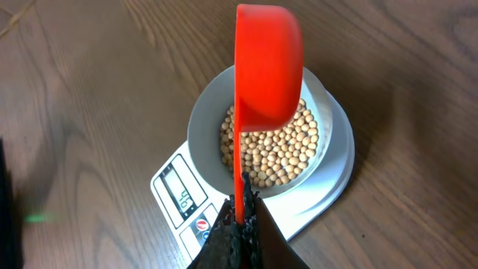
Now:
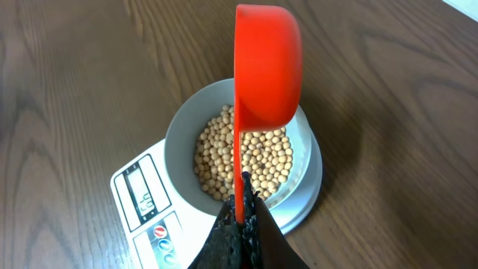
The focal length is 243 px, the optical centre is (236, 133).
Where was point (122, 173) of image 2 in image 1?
[159, 176]
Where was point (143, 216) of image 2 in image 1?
[185, 212]
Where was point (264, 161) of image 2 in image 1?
[287, 137]
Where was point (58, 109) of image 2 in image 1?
[96, 129]
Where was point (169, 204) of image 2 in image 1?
[206, 197]
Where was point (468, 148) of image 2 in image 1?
out of view
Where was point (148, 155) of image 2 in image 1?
[179, 155]
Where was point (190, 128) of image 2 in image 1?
[211, 121]
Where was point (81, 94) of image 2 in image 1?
[112, 111]
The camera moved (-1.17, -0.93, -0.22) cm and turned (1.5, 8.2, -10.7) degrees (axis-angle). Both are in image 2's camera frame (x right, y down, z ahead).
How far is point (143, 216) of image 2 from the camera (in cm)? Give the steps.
Match in image 1: (185, 212)
Lens distortion: small
With the camera's turn undone = (185, 212) rotated by (-1.5, -8.2, 10.7) degrees = (131, 208)
Disparity in x = 131 - 143 = -12 px
Pixels from centre = 131 - 236 = -105 px
Depth = (focal length × move right - pixels from centre × move ahead) / disparity = (243 × (-1.17) - (-105) × (-0.22)) / (-12) = (-284.31 - 23.1) / (-12) = -307.41 / (-12) = 25.6 cm
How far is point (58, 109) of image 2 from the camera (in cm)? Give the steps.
Match in image 1: (96, 129)
Lens distortion: small
With the camera's turn undone = (96, 129) rotated by (-1.5, -8.2, 10.7) degrees = (49, 103)
Disparity in x = 49 - 58 = -9 px, too small to triangulate
Estimated depth ≈ 36.1 cm
